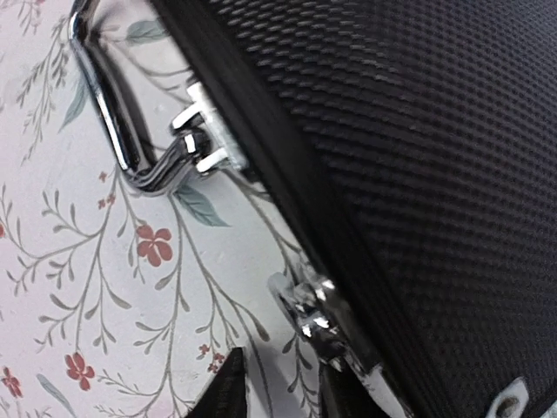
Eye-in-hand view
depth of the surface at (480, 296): 3.7 centimetres
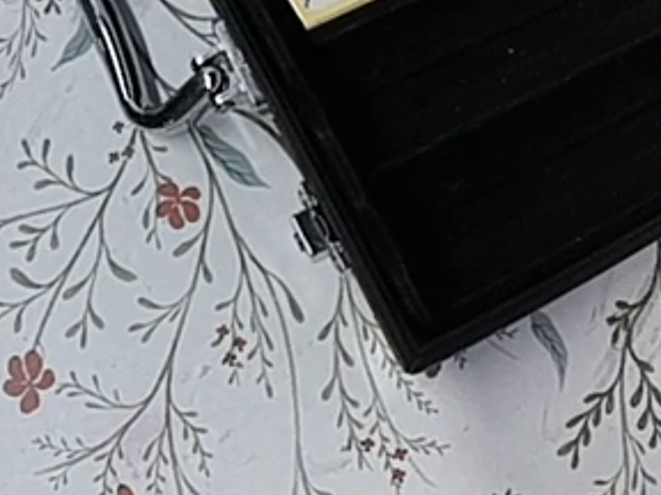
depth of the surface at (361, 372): 23.0 centimetres
